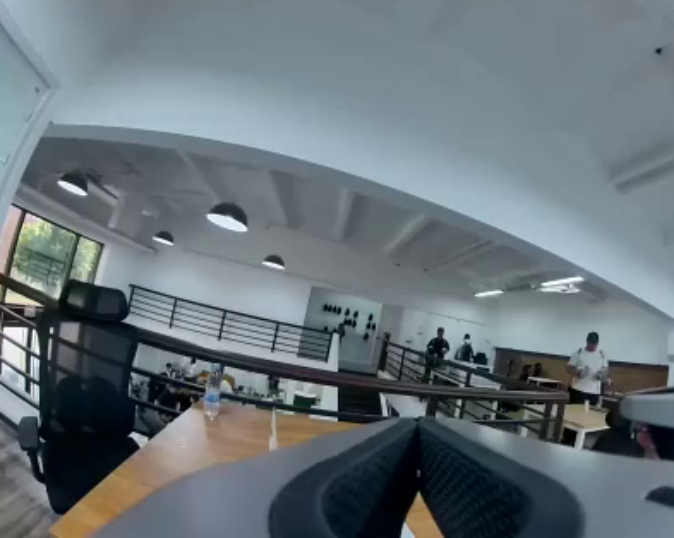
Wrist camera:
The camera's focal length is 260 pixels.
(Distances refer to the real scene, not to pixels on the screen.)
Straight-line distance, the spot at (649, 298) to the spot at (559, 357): 341.9 centimetres.
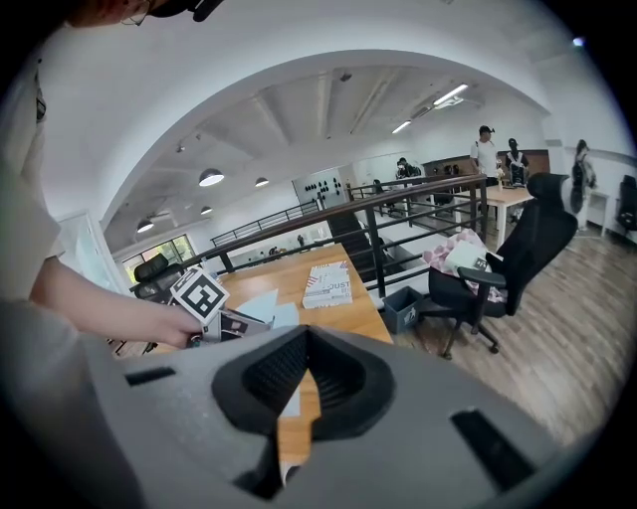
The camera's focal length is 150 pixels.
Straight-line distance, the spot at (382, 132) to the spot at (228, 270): 768.6 centimetres.
